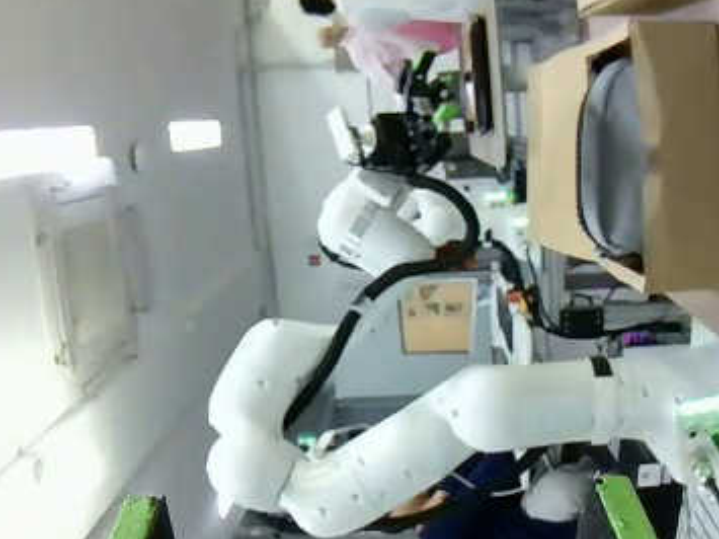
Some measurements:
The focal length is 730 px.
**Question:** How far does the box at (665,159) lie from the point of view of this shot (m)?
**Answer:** 0.60

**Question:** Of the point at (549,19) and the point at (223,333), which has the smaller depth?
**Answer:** point at (549,19)

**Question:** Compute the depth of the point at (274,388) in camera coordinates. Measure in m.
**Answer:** 1.04

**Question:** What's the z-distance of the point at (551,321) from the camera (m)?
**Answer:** 2.52

